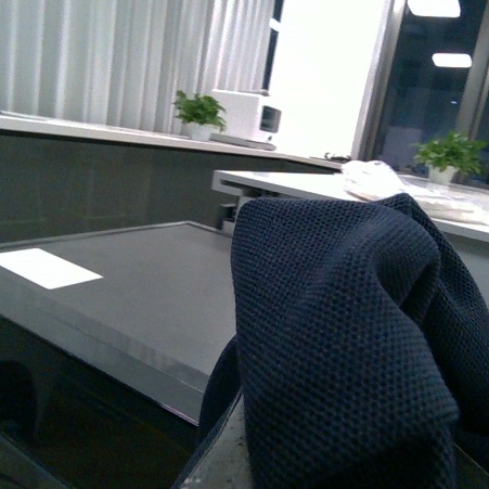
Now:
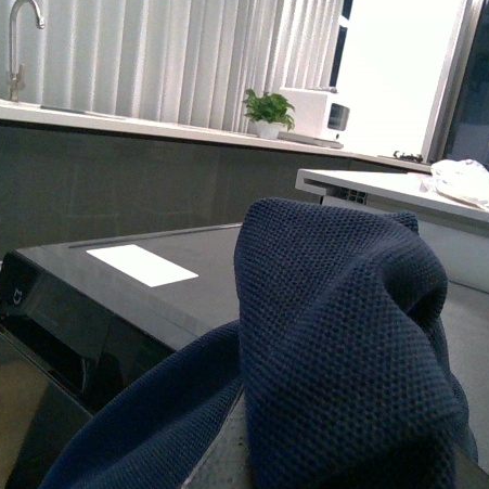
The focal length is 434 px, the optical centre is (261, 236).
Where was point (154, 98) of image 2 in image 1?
[80, 98]
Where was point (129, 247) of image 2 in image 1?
[32, 251]
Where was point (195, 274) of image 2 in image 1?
[99, 275]
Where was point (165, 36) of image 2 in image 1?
[90, 35]
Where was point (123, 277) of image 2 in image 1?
[19, 280]
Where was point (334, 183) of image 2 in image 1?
[248, 184]
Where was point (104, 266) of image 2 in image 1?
[1, 270]
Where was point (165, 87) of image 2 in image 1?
[91, 87]
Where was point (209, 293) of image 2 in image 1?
[109, 293]
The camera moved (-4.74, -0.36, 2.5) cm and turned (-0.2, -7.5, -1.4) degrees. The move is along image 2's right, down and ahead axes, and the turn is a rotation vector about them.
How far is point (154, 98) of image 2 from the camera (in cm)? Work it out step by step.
In image 1: (80, 98)
Lens distortion: small
With the camera's turn undone = (80, 98) rotated by (0.2, 7.5, 1.4) degrees = (147, 99)
Disparity in x = 147 - 154 = -7 px, too small to triangulate
Depth ≈ 216.9 cm
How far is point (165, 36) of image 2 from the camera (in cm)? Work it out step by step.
In image 1: (90, 35)
Lens distortion: small
With the camera's turn undone = (90, 35) rotated by (0.2, 7.5, 1.4) degrees = (157, 38)
Disparity in x = 157 - 165 = -8 px, too small to triangulate
Depth ≈ 212.2 cm
